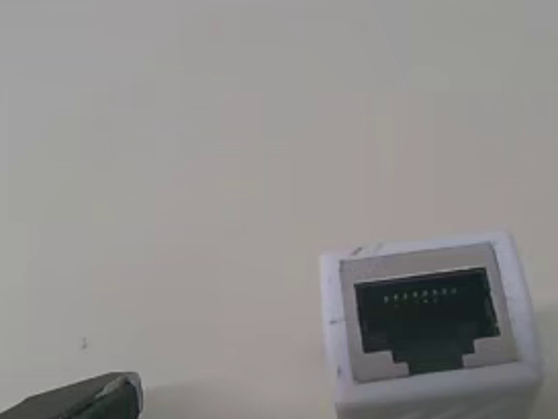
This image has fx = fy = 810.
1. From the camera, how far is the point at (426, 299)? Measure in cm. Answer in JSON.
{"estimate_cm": 8.0}
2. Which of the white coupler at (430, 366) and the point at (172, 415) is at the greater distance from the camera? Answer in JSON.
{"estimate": "point at (172, 415)"}
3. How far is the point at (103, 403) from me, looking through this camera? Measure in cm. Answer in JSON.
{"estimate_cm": 8.7}
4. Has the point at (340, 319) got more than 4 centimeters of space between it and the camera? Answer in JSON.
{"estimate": true}
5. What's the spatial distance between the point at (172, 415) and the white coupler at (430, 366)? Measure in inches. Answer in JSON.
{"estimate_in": 1.7}
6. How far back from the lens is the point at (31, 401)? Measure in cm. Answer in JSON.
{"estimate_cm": 8.6}
